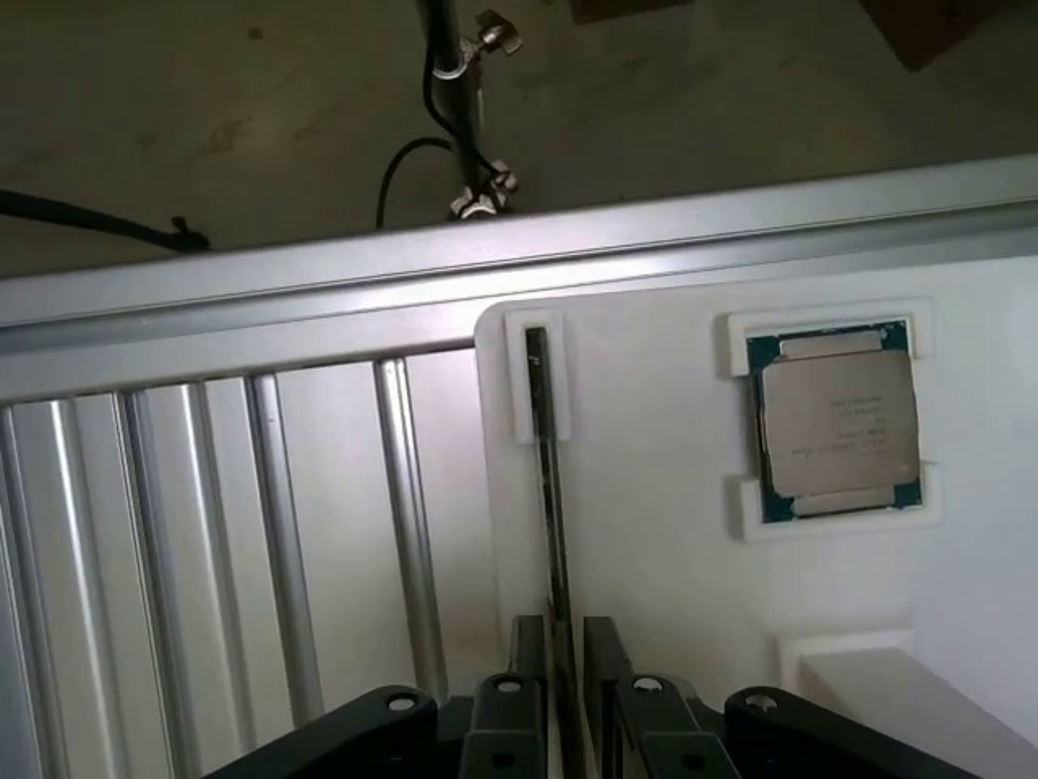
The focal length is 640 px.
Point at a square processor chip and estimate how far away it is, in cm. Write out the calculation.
Pixel: (834, 393)
Opposite edges: (825, 329), (845, 511)
Size in the image = sqrt((845 - 825)**2 + (511 - 329)**2) = 183 px
Physical size ~ 5.1 cm
Distance from the camera = focal length * physical size / size in the image = 640 * 5.1 / 183 = 17.8 cm
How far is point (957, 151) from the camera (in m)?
1.045
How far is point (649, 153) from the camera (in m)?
1.032
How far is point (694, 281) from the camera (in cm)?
19.4
